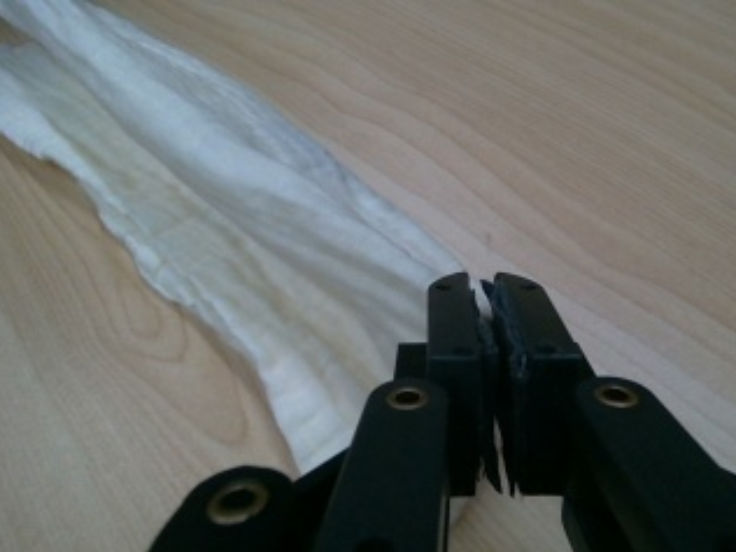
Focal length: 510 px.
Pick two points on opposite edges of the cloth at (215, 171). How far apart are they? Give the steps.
True span ~ 8.2 cm
Endpoints: (130, 253), (278, 111)
Span in pixels = sqrt((278 - 130)**2 + (253 - 111)**2) = 205 px
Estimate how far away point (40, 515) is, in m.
0.14
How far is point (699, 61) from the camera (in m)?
0.23
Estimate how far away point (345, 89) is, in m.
0.23
